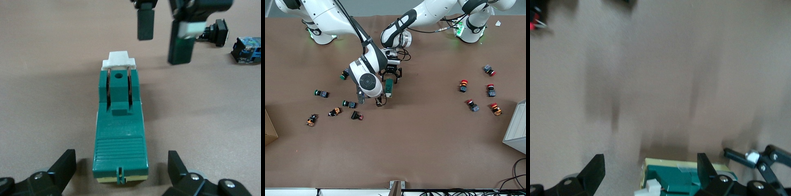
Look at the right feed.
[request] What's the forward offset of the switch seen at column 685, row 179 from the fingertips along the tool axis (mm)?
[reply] 7 millimeters
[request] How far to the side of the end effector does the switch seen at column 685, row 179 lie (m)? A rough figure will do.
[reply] right: 0.04 meters
